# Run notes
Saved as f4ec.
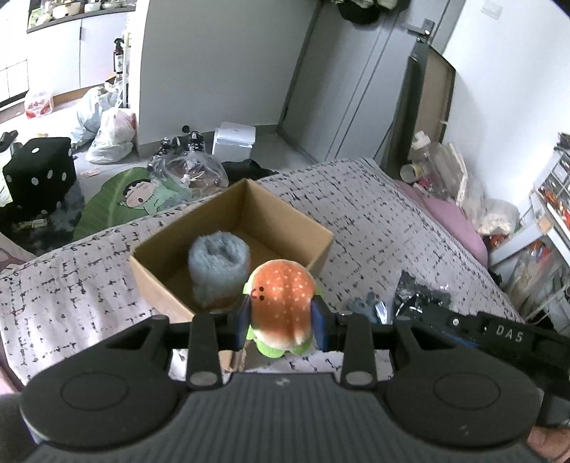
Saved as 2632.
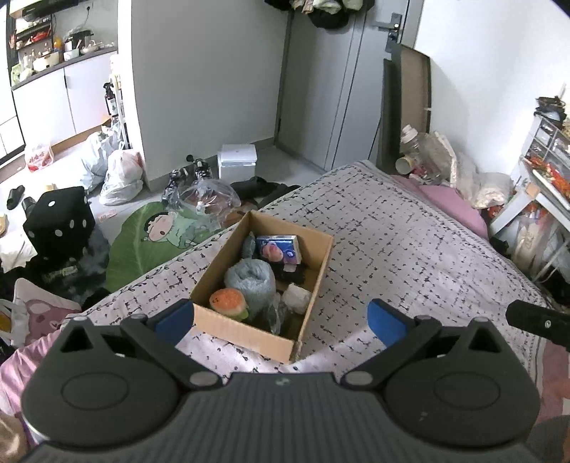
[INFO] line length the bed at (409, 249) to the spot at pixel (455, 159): 16.8 inches
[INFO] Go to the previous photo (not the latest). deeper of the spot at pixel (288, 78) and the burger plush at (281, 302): The spot at pixel (288, 78)
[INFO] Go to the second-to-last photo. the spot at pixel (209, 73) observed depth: 43.0 inches
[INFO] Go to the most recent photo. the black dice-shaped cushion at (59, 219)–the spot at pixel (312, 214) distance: 39.3 inches
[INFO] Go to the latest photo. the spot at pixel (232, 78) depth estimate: 48.8 inches
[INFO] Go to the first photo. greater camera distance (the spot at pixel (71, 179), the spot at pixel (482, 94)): The spot at pixel (71, 179)
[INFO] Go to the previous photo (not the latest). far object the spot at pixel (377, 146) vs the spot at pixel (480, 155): The spot at pixel (377, 146)
